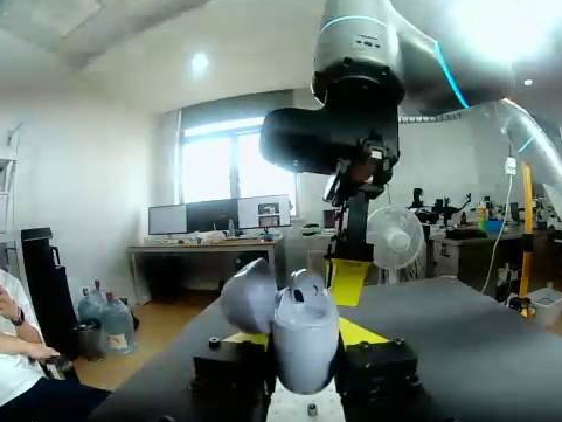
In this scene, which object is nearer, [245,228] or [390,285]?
[390,285]

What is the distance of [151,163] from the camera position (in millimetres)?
3002

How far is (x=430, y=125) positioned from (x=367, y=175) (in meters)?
3.05

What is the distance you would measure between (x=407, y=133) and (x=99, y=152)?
349.8 centimetres

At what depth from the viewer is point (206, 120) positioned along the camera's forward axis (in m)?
3.11

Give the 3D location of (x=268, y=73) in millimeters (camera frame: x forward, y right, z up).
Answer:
(2499, -178, 1576)

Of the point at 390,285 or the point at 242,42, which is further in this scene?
the point at 242,42

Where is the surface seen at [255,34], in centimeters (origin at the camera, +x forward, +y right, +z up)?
(184.8, -27.9, 163.8)

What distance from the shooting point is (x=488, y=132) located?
2235 mm

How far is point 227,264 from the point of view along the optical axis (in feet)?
9.58

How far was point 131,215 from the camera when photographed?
259.8cm

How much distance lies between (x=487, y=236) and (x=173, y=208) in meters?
3.11

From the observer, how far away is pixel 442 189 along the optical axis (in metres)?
2.44

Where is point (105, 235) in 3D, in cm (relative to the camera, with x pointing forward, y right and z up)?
(216.4, -191.1, -22.6)

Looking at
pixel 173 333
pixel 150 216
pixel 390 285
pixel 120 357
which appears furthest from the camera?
pixel 150 216

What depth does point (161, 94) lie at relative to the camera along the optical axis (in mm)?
2608

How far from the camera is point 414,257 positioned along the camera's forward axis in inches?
42.69

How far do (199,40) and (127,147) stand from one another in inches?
60.82

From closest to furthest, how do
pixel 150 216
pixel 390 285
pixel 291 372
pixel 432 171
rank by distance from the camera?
pixel 291 372
pixel 390 285
pixel 432 171
pixel 150 216

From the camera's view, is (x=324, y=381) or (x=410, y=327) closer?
(x=324, y=381)

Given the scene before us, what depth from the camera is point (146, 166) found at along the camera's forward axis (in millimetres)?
2904

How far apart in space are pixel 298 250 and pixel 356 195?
8.364 ft

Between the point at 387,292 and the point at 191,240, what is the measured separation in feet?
7.43
